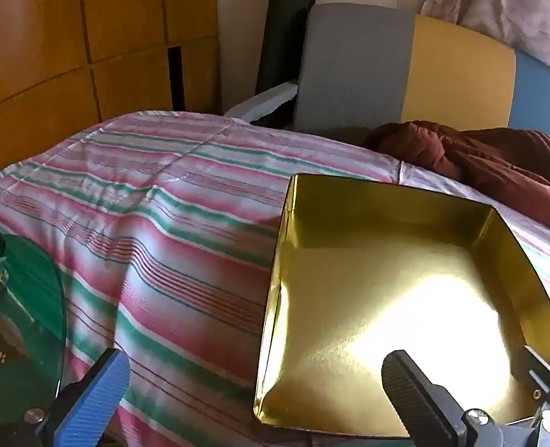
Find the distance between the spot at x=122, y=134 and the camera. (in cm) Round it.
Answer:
The camera is 62 centimeters from the spot at x=122, y=134.
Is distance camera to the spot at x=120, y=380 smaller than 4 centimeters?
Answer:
no
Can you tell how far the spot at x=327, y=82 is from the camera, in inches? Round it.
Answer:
It's about 39 inches away.
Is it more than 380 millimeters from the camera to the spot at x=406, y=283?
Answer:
no
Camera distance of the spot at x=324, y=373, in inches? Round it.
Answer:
The depth is 8 inches.
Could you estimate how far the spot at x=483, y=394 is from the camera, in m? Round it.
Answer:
I'd estimate 0.19 meters.
